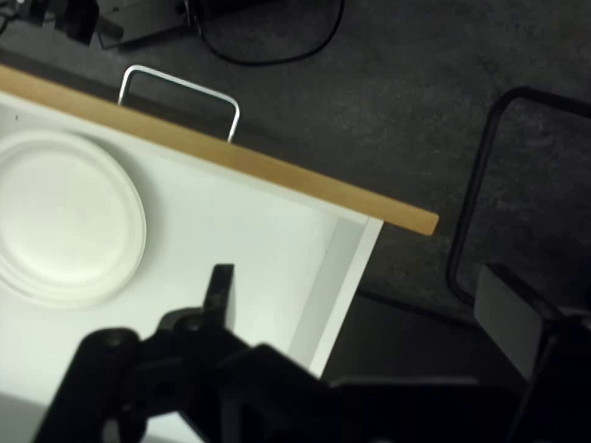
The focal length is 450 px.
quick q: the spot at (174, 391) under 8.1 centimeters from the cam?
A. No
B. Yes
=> A. No
